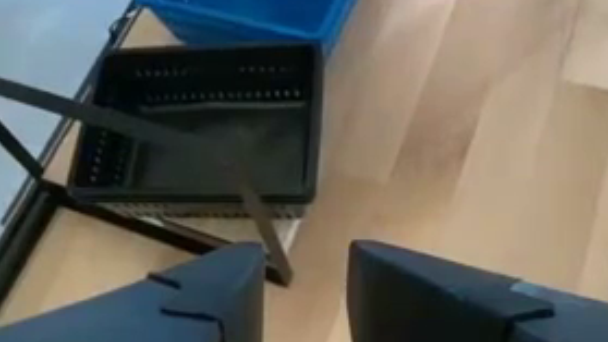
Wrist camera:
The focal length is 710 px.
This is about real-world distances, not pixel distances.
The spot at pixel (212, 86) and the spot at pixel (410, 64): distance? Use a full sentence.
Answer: The straight-line distance between the spot at pixel (212, 86) and the spot at pixel (410, 64) is 17.1 centimetres.
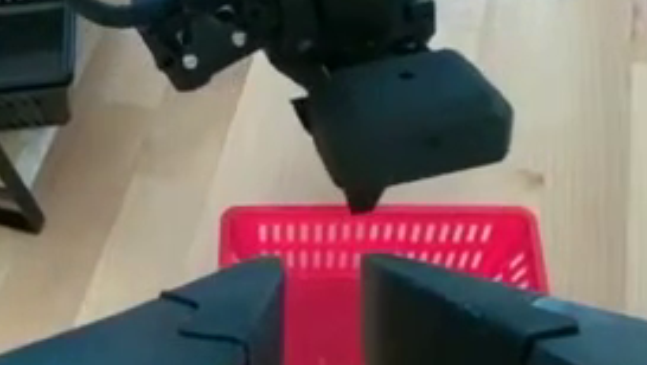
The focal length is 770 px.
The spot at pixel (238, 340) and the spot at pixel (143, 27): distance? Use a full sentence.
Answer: The straight-line distance between the spot at pixel (238, 340) and the spot at pixel (143, 27) is 23.1 centimetres.
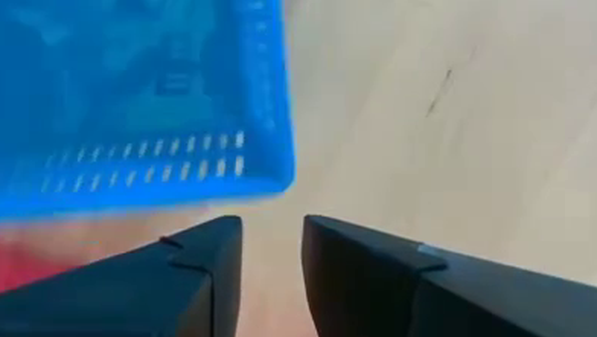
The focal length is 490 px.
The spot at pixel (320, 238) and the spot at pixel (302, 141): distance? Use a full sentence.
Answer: The straight-line distance between the spot at pixel (320, 238) and the spot at pixel (302, 141) is 12.9 centimetres.
